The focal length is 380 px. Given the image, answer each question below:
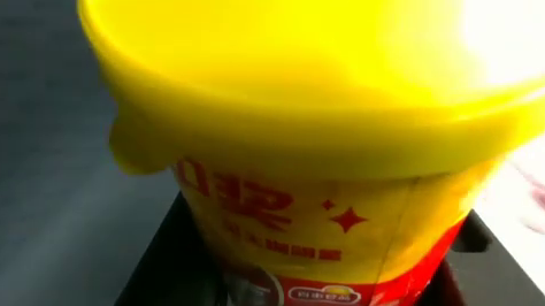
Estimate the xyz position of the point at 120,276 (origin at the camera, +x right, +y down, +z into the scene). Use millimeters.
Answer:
(-109, 89, 271)

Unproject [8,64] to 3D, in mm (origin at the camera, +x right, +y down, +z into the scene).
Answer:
(-178, -59, 257)

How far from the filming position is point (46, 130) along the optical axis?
0.938 feet

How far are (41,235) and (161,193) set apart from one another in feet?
0.315

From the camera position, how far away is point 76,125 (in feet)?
1.005

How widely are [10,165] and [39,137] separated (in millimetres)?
27

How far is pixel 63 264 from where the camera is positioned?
0.284 metres

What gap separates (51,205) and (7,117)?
7.8 centimetres

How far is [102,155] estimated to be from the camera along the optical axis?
1.094ft

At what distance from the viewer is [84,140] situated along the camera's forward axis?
315 mm

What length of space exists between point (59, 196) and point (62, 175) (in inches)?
0.69

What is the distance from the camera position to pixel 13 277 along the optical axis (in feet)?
0.924

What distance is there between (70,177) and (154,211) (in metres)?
0.075

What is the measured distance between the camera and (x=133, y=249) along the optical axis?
0.286 metres

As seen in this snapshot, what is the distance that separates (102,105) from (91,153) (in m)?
0.042

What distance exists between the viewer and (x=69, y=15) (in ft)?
0.929

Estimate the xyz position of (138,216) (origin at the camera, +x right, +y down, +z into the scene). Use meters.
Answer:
(-0.108, 0.052, 0.306)

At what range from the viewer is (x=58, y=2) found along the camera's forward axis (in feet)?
0.905
